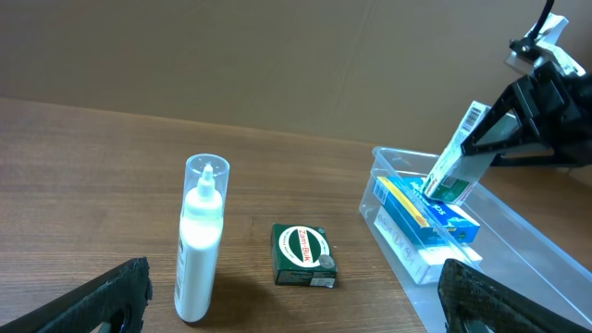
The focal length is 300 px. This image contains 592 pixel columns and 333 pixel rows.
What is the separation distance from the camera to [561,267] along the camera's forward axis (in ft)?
0.950

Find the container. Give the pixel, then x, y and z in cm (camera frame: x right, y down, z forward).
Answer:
[545,268], at (25.3, 10.3, 30.3)

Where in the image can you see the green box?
(303,254)

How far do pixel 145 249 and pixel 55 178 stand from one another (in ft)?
0.533

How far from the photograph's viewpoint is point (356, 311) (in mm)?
296

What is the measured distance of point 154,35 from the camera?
1.601 feet

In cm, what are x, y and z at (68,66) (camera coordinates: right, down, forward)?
(-37.2, -16.5, 48.5)

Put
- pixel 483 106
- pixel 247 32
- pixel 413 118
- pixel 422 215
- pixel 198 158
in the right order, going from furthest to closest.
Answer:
pixel 413 118
pixel 247 32
pixel 422 215
pixel 483 106
pixel 198 158

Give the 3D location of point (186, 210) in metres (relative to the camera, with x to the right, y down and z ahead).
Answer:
(-0.076, 0.030, 0.207)

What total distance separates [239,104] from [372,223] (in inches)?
13.35

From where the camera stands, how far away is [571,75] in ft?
0.824

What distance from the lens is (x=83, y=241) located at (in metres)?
0.291

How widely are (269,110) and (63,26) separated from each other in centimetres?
35.2

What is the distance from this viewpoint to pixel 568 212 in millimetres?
628

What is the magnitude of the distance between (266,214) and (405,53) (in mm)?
435

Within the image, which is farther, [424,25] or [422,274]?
[424,25]

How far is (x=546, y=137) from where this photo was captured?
0.248 m

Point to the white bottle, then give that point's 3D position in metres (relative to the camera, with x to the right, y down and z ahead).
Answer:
(199, 236), at (-0.066, 0.047, 0.205)

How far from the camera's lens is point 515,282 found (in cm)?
32.7

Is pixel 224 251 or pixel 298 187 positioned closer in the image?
pixel 224 251
